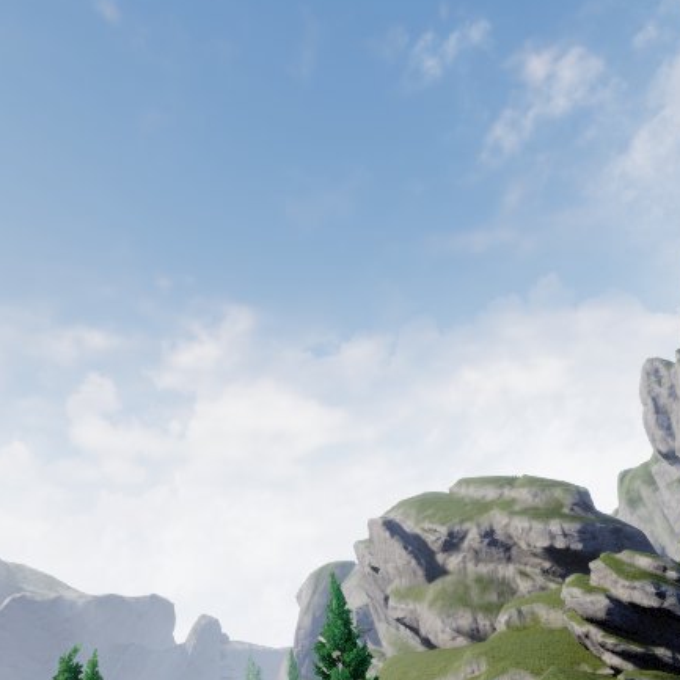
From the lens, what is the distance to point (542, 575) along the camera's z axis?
7020 centimetres

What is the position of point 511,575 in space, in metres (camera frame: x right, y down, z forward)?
(24.52, 34.45, 71.52)

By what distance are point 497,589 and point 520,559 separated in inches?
225

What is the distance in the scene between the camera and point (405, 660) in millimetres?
62821

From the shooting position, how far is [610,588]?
47.8 m

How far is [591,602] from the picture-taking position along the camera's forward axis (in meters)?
46.9

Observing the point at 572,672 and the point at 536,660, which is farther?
the point at 536,660

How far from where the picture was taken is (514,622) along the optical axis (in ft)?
194

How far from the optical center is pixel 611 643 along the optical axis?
4528cm

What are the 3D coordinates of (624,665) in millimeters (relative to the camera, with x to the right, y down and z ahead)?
(25664, 29765, 44838)

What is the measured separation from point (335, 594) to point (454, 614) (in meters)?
47.0

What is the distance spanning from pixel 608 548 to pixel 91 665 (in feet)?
211

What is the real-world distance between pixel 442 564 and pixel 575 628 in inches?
1228

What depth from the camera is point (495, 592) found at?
70.1 meters

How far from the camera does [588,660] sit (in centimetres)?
4828

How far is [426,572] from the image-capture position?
253 feet

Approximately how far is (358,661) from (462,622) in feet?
151

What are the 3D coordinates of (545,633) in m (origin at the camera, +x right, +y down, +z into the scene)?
(22.79, 33.08, 55.00)

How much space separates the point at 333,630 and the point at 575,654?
1383 inches
